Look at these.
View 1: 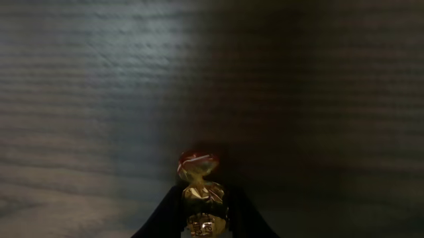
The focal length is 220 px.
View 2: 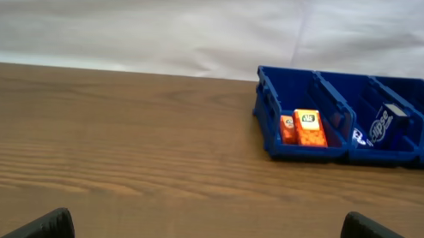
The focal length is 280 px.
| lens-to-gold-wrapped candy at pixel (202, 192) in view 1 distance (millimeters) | 81 |
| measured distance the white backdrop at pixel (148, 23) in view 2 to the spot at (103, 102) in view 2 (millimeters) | 185 |
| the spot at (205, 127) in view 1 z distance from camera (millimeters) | 90 |
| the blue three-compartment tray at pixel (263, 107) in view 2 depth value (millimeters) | 430 |
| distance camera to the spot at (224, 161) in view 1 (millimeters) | 94 |
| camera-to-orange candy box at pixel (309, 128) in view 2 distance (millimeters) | 391 |
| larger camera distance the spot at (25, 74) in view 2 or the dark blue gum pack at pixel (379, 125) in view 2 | spot at (25, 74) in view 2 |
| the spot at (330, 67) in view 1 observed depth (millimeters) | 81 |
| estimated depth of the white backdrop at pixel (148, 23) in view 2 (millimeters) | 545 |
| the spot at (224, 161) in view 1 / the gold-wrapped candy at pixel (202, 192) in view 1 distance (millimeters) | 18 |
